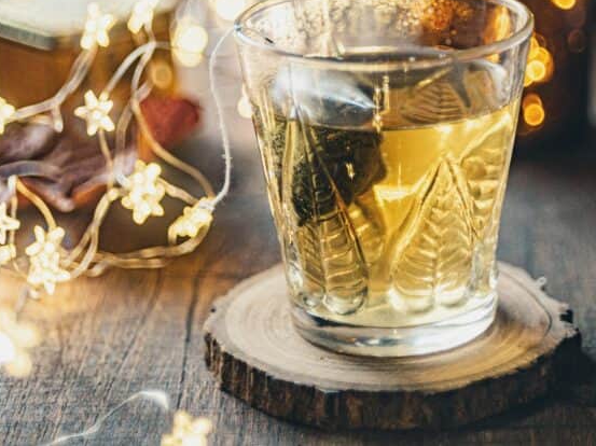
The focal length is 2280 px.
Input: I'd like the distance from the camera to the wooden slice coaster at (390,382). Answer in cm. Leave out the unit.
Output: 63.1
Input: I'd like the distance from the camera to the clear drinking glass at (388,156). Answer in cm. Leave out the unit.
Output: 62.9
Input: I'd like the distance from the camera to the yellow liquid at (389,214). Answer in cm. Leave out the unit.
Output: 63.6
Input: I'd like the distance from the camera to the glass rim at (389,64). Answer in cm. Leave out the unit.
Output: 61.1
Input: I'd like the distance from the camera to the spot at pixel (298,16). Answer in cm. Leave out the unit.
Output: 66.7
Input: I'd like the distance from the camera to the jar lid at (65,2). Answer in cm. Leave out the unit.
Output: 80.6
